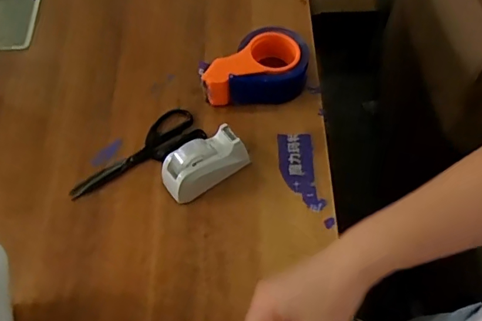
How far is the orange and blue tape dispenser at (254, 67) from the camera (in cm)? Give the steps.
Edge pixels: (200, 67), (308, 67)
True span ≈ 16.5 cm
Span in the image = 308 - 200 = 108 px
Focal length ≈ 470 px
Distance from the camera = focal length · true span / span in the image = 470 · 16.5 / 108 = 71.8 cm
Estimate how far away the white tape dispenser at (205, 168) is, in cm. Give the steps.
Edge pixels: (165, 187), (239, 138)
True span ≈ 12.0 cm
Span in the image = √((239 - 165)² + (187 - 138)²) = 89 px
Distance from the camera = focal length · true span / span in the image = 470 · 12.0 / 89 = 63.4 cm
